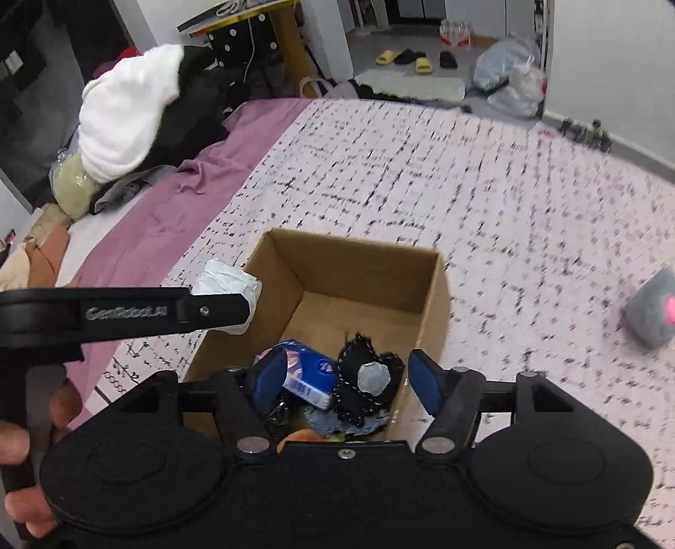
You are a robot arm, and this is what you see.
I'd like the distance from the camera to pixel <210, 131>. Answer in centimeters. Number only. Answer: 61.4
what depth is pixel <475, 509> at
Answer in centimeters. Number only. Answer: 3.8
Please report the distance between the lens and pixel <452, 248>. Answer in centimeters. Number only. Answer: 33.3
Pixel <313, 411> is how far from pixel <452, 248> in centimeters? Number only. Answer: 22.3
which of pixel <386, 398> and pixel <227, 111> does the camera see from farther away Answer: pixel <227, 111>
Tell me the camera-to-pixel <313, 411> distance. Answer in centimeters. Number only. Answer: 23.1
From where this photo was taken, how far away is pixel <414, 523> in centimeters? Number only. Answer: 3.7
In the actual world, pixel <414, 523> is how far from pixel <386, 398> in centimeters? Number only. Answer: 19.0
